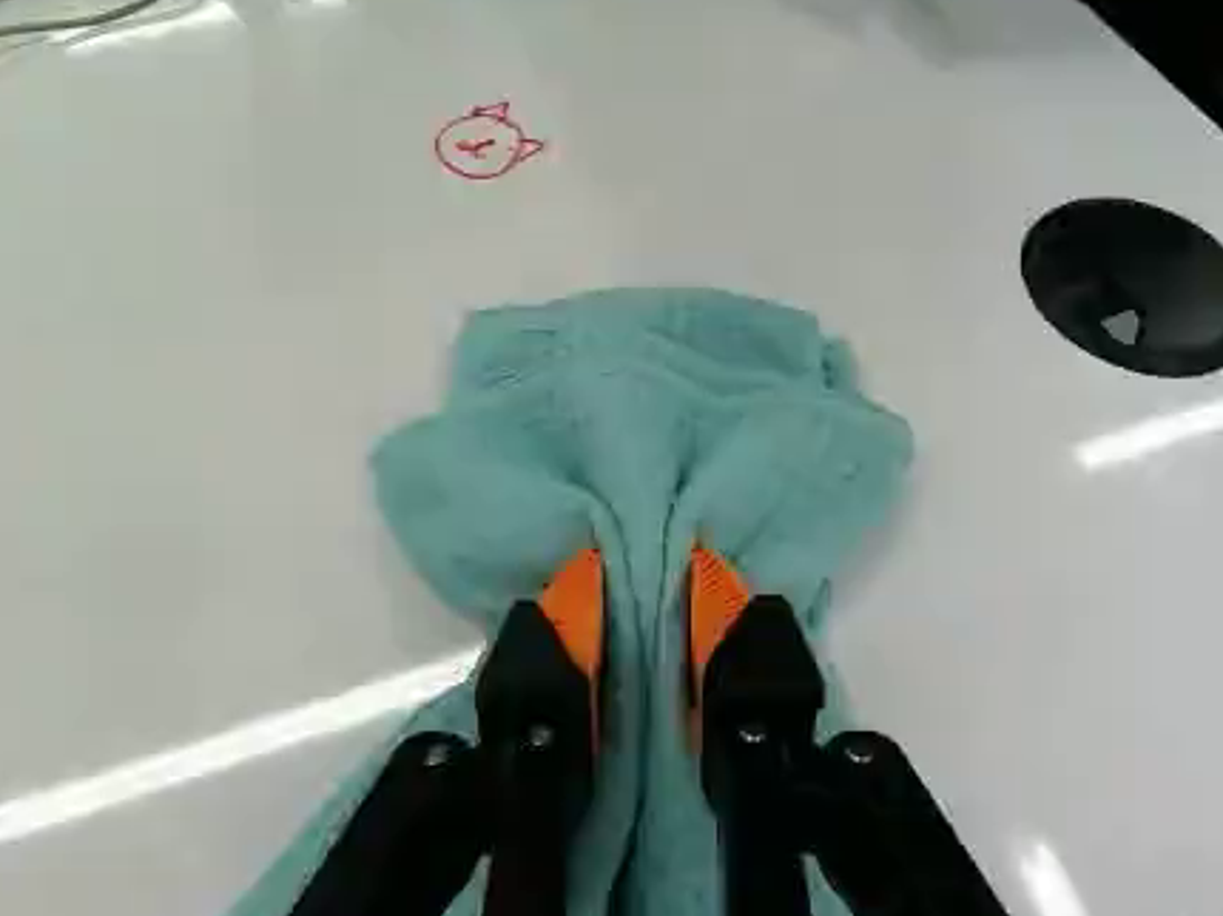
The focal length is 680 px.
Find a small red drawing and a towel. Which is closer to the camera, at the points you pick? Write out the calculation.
Small red drawing: at (484, 146), depth ≈ 30.8 cm
Towel: at (641, 419), depth ≈ 21.6 cm
Comparison: 21.6 < 30.8
Closer: towel
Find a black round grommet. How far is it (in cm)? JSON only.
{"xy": [1141, 285], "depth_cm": 26.6}
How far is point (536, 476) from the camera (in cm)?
21.1
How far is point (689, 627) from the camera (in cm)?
16.6
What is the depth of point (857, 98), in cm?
32.1
